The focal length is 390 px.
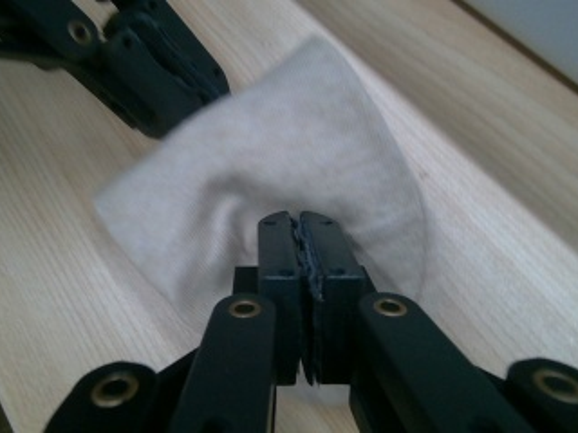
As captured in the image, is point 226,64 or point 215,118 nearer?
point 215,118

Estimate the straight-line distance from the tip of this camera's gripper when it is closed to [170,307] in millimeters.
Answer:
48

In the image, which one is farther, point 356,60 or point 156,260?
point 356,60

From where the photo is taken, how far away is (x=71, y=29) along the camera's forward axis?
0.09 m

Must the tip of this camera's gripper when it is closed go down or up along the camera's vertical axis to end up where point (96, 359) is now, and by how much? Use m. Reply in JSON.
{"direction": "down", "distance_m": 0.039}

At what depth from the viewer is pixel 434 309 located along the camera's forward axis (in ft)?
0.41

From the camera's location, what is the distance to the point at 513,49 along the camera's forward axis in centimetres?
15.2

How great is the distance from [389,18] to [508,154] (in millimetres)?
70

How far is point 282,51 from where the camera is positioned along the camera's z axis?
157 millimetres

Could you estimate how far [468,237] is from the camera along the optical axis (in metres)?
0.13

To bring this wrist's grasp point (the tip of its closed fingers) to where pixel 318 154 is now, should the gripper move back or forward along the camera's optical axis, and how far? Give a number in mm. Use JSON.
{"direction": "back", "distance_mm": 21}

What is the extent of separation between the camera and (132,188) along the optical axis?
0.10m

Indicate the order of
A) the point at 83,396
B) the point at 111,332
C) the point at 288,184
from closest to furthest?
the point at 83,396, the point at 288,184, the point at 111,332

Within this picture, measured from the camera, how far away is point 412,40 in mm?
156

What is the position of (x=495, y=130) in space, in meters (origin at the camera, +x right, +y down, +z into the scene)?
(0.072, -0.030, 0.143)

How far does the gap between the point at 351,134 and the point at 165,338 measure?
0.09m

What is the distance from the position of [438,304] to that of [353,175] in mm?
59

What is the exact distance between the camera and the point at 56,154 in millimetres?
148

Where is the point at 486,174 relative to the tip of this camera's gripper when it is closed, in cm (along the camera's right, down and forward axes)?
(6.6, -2.3, 2.6)

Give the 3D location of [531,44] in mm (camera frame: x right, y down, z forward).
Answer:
(86, -61, 145)

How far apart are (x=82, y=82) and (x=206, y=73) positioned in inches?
1.40

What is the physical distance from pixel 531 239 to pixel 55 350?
6.33 inches

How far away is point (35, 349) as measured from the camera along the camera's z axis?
0.12 metres

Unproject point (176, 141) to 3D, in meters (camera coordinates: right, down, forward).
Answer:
(-0.028, -0.019, 0.096)

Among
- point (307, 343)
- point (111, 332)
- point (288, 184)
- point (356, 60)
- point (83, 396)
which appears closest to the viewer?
point (83, 396)

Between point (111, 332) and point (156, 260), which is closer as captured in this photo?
point (156, 260)
